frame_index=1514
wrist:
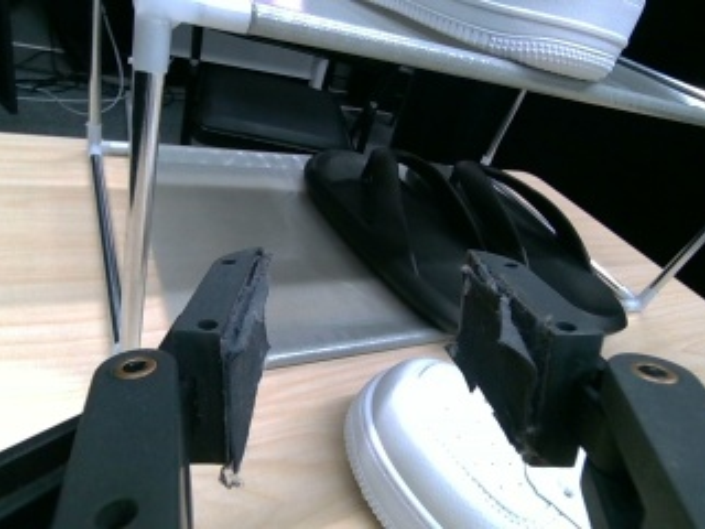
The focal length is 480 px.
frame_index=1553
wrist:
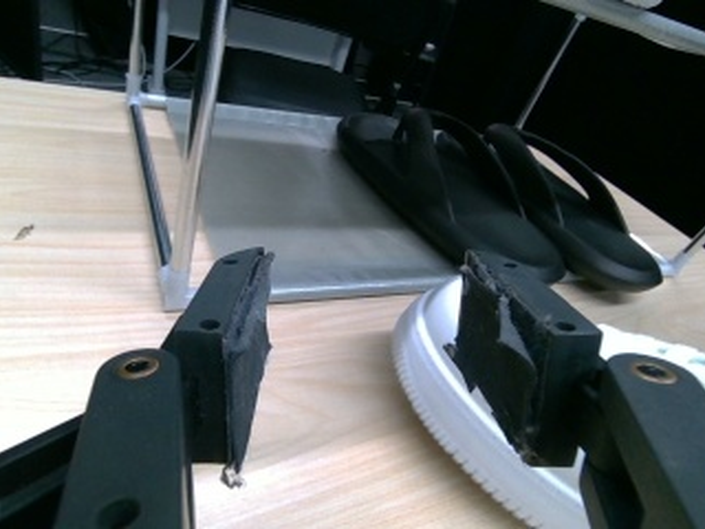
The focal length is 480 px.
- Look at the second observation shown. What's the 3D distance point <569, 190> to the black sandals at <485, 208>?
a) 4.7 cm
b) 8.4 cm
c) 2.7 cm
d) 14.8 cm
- d) 14.8 cm
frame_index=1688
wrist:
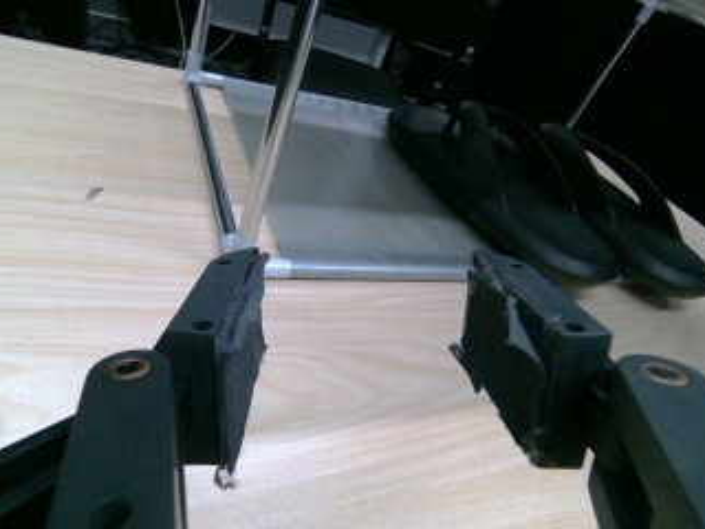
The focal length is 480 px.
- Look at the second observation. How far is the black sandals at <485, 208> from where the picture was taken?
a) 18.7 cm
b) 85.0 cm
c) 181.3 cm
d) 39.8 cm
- d) 39.8 cm
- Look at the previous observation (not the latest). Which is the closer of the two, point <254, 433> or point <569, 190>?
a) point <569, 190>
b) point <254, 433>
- b) point <254, 433>
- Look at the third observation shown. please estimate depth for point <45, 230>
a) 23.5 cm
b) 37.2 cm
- a) 23.5 cm
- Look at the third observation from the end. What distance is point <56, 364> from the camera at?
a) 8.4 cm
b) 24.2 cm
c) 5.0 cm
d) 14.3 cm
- b) 24.2 cm
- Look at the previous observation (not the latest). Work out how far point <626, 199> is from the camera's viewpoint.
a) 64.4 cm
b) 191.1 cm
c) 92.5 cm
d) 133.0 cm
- a) 64.4 cm
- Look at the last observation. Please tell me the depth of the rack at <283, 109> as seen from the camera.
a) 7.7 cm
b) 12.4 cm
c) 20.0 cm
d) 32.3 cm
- c) 20.0 cm
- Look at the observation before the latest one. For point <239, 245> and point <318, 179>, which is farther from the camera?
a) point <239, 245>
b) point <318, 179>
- b) point <318, 179>
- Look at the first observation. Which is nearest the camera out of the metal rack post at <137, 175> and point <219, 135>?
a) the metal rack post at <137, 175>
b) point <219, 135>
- a) the metal rack post at <137, 175>
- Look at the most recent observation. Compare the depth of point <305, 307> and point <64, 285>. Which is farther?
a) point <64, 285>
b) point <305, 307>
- b) point <305, 307>
